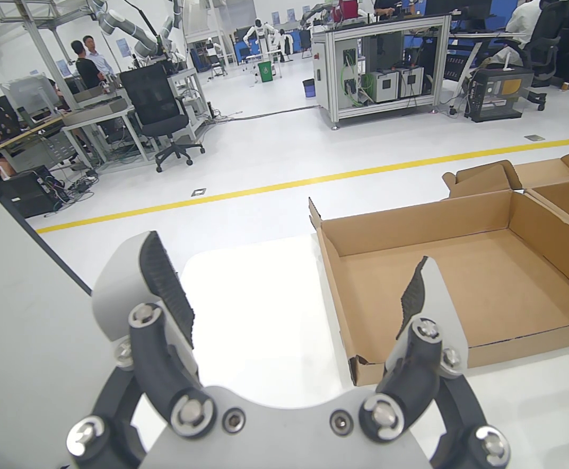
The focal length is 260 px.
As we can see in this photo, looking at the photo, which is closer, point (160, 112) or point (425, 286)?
point (425, 286)

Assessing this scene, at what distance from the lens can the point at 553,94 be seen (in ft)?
9.489

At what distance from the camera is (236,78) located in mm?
6097

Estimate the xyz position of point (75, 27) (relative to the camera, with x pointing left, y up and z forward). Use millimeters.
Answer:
(3400, 3371, 3894)

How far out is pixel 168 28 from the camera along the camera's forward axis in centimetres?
377.6

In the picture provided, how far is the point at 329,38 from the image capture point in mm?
2484

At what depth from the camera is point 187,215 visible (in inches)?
82.30

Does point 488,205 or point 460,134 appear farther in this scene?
point 460,134

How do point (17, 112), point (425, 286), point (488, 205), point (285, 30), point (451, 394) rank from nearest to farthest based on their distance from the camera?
point (451, 394) → point (425, 286) → point (488, 205) → point (17, 112) → point (285, 30)

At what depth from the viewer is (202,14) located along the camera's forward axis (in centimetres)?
554.6

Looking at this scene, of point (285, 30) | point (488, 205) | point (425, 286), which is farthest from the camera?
point (285, 30)

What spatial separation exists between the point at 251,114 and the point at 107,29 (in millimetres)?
2000

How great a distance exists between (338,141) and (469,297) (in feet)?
8.579

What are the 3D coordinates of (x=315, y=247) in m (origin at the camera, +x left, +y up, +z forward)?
(-0.057, -0.025, 0.468)

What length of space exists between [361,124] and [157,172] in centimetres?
244.7

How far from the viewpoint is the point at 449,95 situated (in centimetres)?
301.0

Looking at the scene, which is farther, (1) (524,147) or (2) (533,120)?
(2) (533,120)

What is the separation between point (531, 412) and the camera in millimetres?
212

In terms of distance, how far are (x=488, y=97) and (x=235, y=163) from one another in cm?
272.7

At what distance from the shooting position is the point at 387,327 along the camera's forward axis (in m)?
0.311

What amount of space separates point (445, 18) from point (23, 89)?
16.291 ft

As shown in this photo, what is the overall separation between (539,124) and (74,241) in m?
4.492

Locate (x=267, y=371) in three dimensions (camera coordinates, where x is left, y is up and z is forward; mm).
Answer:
(21, -168, 302)
